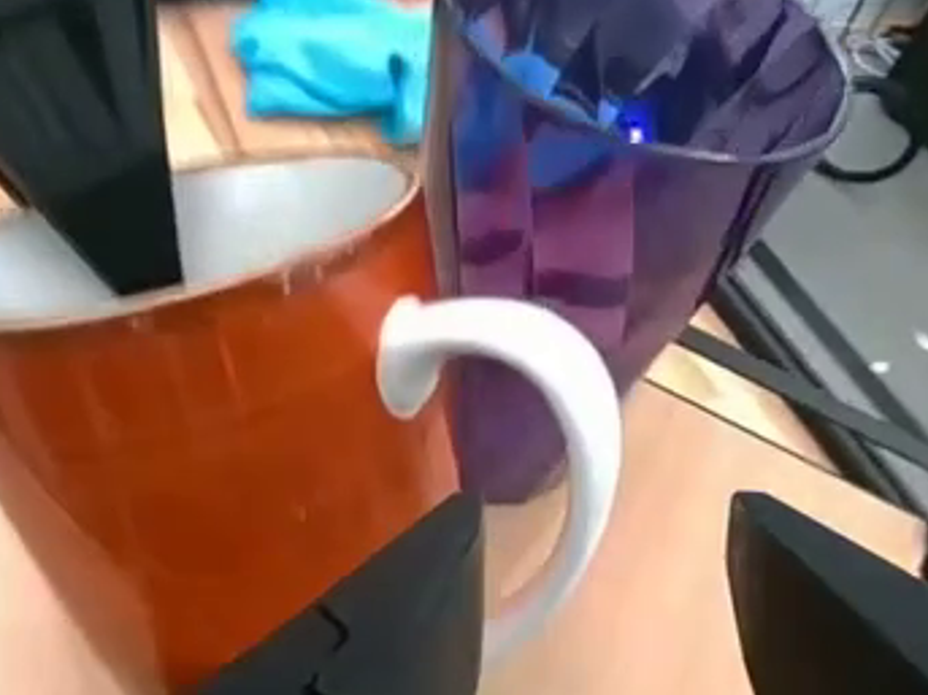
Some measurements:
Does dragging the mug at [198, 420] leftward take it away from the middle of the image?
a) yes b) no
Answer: a)
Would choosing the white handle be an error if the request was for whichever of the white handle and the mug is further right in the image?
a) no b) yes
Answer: a)
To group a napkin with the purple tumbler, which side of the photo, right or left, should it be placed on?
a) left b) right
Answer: b)
